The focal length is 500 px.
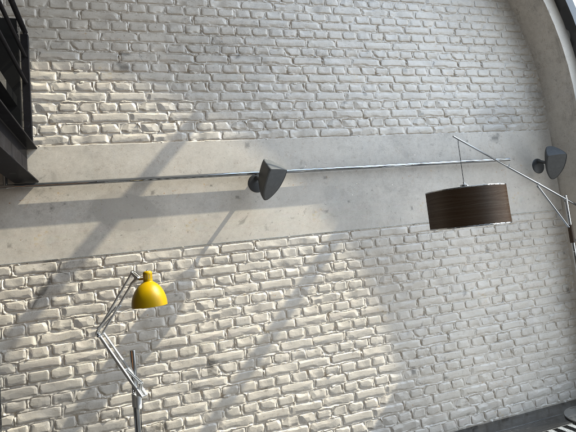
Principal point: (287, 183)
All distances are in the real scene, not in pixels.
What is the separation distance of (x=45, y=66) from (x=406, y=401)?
12.3 feet

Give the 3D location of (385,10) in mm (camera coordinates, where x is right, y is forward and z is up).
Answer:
(876, 4470, 1551)

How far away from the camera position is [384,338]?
13.2ft

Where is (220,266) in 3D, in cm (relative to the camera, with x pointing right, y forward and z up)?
(-50, 368, -62)

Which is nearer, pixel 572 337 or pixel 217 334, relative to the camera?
pixel 217 334

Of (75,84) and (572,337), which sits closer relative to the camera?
(75,84)

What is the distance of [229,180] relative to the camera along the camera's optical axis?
12.5 ft

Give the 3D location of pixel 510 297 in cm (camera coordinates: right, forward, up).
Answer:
(199, 446, -102)

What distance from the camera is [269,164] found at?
361 centimetres

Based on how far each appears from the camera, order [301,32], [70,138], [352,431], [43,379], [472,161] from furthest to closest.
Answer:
[472,161] → [301,32] → [352,431] → [70,138] → [43,379]

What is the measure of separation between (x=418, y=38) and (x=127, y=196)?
114 inches

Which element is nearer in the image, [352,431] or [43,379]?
[43,379]

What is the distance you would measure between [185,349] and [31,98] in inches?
80.6

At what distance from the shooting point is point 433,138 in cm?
444

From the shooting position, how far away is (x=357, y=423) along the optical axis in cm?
386

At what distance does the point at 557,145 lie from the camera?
481cm

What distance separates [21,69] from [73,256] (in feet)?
4.14

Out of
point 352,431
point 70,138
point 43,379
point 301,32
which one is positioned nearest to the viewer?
point 43,379

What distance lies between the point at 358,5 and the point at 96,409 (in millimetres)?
3760

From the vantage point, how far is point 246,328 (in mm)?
3682

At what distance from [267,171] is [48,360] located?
191 cm

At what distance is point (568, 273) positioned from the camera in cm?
471

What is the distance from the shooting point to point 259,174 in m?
3.71
